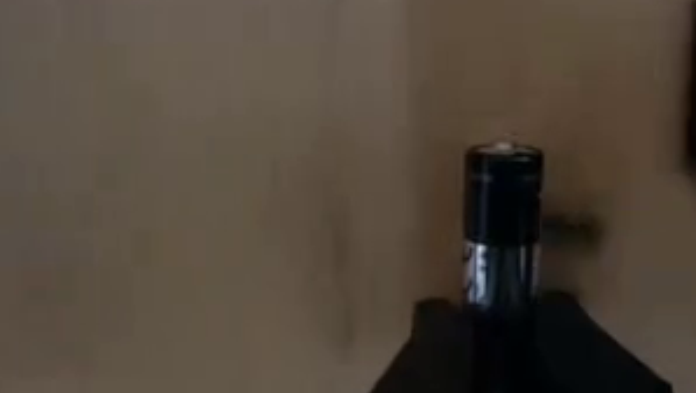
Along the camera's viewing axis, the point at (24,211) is 11 centimeters out.
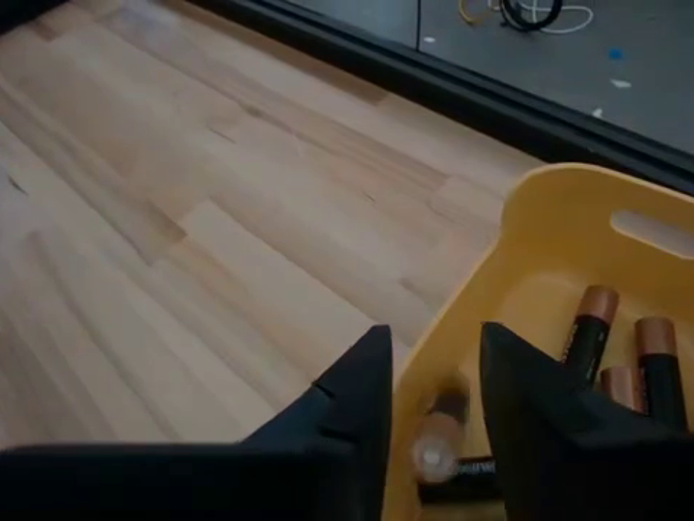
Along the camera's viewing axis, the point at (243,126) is 31 centimeters out.
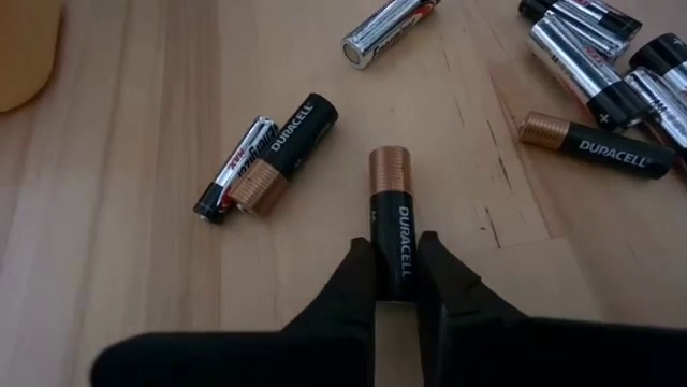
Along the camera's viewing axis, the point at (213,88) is 15 centimeters out.
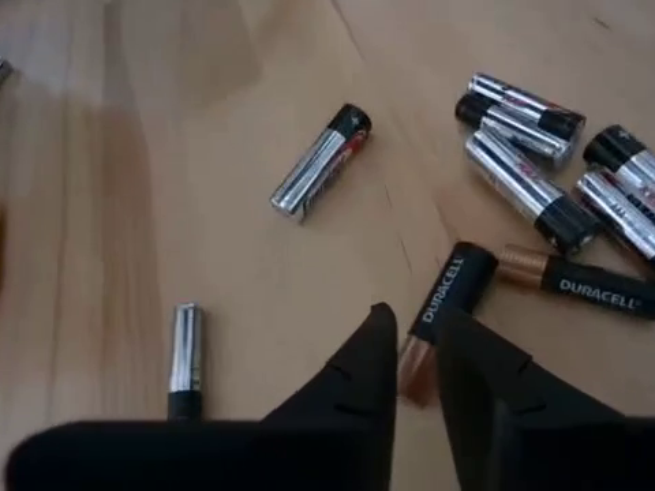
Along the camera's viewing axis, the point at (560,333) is 12 centimeters out.
